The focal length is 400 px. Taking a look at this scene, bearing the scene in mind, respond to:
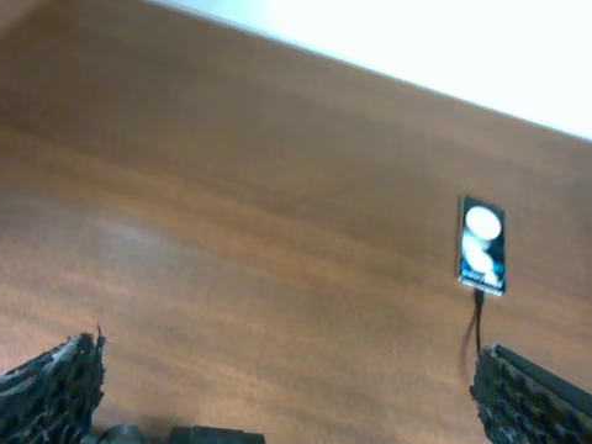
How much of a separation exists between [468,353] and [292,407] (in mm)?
237

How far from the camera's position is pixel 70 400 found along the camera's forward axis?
82 millimetres

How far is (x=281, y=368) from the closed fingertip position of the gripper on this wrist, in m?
0.381

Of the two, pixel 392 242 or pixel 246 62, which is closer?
pixel 392 242

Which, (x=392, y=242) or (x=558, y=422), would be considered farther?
(x=392, y=242)

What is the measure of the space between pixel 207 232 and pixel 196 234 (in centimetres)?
1.5

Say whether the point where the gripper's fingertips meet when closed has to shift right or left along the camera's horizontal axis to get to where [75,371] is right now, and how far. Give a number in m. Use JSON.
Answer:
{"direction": "left", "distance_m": 0.046}

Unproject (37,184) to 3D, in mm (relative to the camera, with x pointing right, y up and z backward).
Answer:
(-338, 49, -520)

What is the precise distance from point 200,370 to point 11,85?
1.712 feet

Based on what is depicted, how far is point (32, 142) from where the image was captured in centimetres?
55.4

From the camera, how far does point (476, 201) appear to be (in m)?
0.655

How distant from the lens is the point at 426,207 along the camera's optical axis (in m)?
0.628

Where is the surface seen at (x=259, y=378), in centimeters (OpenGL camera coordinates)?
(-4.0, -17.3, -44.2)

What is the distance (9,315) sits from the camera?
42.7cm

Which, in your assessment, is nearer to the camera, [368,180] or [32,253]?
[32,253]

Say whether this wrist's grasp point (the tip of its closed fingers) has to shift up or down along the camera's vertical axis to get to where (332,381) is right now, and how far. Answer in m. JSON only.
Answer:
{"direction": "down", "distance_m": 0.148}

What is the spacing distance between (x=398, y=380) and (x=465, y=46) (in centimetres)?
61.2

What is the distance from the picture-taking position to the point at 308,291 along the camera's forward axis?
1.674 ft

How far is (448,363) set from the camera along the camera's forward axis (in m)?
0.493

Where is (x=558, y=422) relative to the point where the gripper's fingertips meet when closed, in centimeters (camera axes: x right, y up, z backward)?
(4.8, -0.2, 2.4)

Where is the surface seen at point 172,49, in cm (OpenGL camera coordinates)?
(-22.4, 31.1, -72.1)

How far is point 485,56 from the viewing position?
0.746 m

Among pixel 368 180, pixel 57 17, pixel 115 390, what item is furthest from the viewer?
pixel 57 17

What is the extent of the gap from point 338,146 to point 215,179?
0.216m

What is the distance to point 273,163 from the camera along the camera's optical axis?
0.618 metres

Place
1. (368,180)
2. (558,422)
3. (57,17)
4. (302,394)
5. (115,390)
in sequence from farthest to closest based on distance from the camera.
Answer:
(57,17), (368,180), (302,394), (115,390), (558,422)

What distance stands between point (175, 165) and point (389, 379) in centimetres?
40.4
